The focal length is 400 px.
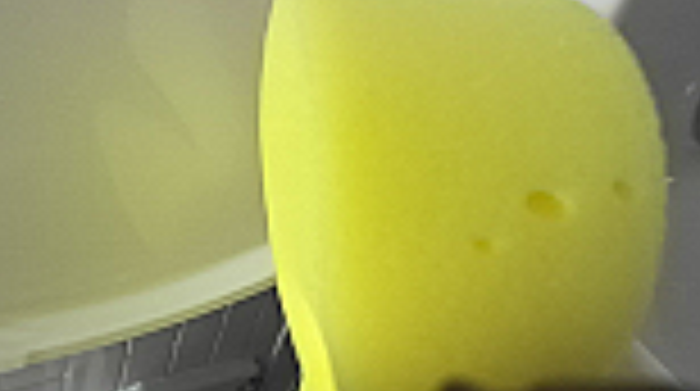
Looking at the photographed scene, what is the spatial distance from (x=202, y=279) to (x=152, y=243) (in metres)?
0.030

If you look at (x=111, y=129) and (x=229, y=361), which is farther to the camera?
(x=229, y=361)

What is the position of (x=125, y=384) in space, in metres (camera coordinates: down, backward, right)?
(0.312, -0.631, -0.371)

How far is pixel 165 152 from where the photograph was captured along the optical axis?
171 mm

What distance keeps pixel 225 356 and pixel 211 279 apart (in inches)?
25.61

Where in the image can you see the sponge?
[461, 197]

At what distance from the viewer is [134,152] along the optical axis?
16.5 cm

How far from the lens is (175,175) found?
175 millimetres

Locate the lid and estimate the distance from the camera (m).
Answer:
(97,129), 0.158 m

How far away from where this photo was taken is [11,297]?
158mm

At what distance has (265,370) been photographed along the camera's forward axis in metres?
0.843

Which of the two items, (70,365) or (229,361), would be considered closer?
(70,365)

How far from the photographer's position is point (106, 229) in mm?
169

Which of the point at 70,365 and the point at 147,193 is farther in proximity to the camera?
the point at 70,365

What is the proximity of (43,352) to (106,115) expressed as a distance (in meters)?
0.103

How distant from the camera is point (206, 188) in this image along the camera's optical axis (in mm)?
184

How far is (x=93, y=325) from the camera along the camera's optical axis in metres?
0.169

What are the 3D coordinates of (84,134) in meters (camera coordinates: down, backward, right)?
(-0.025, -0.158, -0.109)

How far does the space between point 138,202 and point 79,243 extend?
3.0 cm
